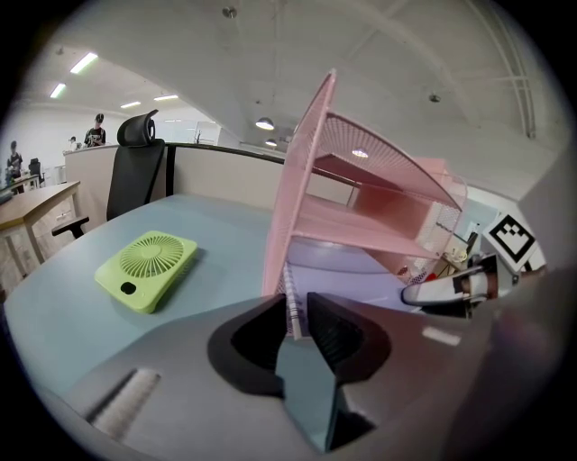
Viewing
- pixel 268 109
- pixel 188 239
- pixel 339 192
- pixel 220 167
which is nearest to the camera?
pixel 188 239

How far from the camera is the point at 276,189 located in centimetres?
64.6

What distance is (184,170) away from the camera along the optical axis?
54.4 cm

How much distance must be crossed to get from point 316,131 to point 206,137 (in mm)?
5810

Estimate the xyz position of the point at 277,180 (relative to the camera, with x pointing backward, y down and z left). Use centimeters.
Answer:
(-62.8, -23.0, 6.7)

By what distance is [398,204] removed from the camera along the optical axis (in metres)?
0.237

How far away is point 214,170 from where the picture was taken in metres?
0.570

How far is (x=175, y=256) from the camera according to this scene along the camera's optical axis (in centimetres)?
18.3

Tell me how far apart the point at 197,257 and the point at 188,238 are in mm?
80

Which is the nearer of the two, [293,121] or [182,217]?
[182,217]

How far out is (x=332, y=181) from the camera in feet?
2.147

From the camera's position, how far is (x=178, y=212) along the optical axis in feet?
1.257

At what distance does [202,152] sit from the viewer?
52.7 centimetres

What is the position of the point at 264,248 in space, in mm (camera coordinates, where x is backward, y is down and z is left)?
(-344, 54, 69)

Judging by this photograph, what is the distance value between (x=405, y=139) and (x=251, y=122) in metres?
5.725

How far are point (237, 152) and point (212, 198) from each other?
0.252 meters

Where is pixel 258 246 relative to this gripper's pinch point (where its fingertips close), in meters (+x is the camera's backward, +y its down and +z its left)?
(-0.235, -0.006, 0.094)

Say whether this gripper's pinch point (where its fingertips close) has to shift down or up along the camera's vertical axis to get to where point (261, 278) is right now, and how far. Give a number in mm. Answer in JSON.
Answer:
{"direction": "down", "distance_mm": 43}

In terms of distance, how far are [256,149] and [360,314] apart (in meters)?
7.236

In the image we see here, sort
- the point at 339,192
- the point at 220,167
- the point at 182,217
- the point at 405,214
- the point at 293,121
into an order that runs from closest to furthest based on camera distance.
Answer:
the point at 405,214 < the point at 182,217 < the point at 220,167 < the point at 339,192 < the point at 293,121

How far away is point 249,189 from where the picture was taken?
2.071 feet

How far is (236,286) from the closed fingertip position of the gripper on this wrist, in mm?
151

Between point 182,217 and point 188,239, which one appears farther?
point 182,217

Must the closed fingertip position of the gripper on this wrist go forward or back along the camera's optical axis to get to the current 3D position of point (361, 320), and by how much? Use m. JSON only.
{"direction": "back", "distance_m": 0.049}

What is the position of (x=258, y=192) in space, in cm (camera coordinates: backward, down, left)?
(-64.2, -17.8, 16.2)

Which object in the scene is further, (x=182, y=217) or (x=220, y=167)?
(x=220, y=167)

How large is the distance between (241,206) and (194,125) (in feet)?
17.786
